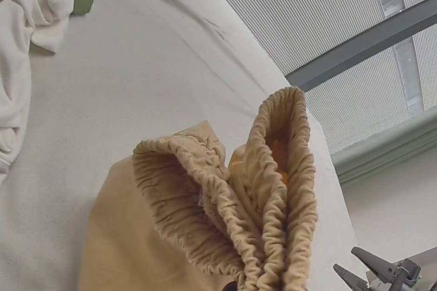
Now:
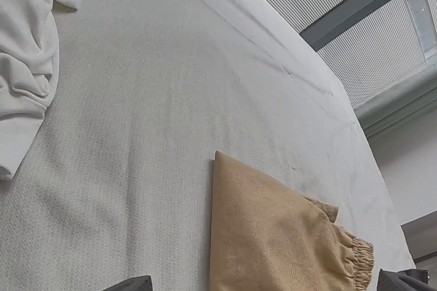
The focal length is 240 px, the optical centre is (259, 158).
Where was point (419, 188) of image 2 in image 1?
[389, 235]
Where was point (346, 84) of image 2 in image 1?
[326, 129]
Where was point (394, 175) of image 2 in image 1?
[364, 223]
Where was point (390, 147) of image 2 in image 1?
[363, 194]
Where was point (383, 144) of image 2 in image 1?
[357, 191]
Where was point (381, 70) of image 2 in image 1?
[361, 118]
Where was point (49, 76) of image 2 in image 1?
[16, 129]
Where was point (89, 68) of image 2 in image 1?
[57, 120]
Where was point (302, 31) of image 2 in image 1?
[290, 74]
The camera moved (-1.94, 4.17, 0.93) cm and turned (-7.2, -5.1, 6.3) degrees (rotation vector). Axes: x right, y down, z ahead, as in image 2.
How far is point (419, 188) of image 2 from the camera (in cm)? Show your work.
Same point in image 1: (389, 235)
Lens distortion: too large to triangulate
Depth by eye ≈ 165.7 cm
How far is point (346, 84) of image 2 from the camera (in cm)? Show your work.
Same point in image 1: (326, 129)
Lens distortion: too large to triangulate
Depth by eye ≈ 159.1 cm
